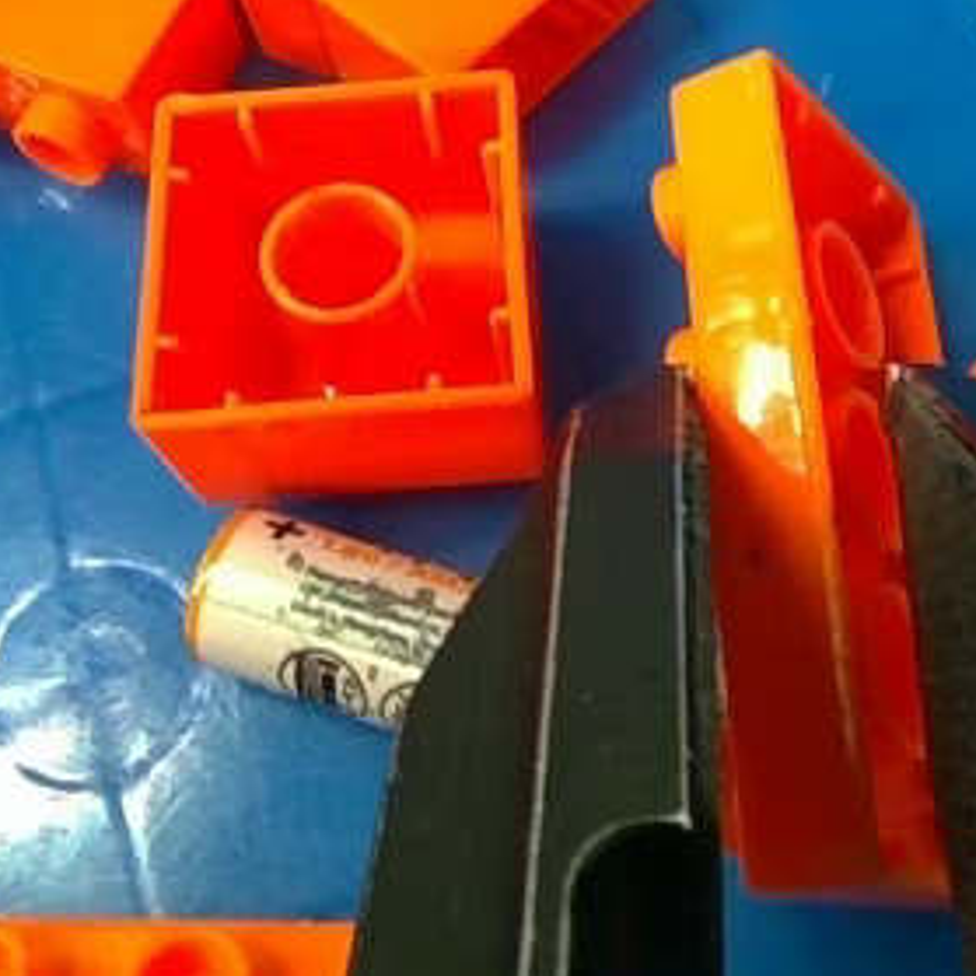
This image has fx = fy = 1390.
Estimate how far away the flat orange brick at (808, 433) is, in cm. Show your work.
Physical size: about 6.3 cm
Edges: (781, 66), (843, 893)
Apparent size = sqrt((843 - 781)^2 + (893 - 66)^2) = 829 px
Depth = focal length * physical size / apparent size = 1390 * 6.3 / 829 = 10.6 cm
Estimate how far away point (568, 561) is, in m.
0.074
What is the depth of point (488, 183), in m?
0.124
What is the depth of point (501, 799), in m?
0.062
